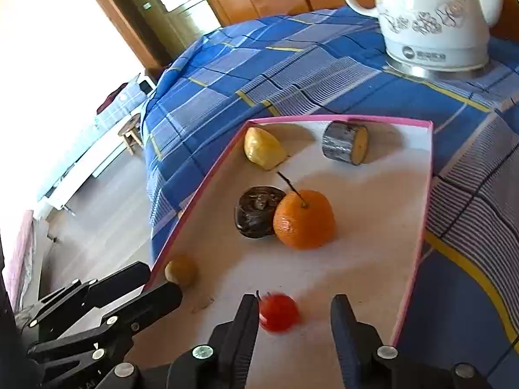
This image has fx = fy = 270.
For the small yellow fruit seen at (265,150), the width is 3.2 centimetres.
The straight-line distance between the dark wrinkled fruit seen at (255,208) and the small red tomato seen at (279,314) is 8.3 centimetres.
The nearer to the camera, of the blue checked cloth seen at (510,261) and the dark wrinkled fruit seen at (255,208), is the blue checked cloth.
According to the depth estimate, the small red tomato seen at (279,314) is 15.6 centimetres from the camera.
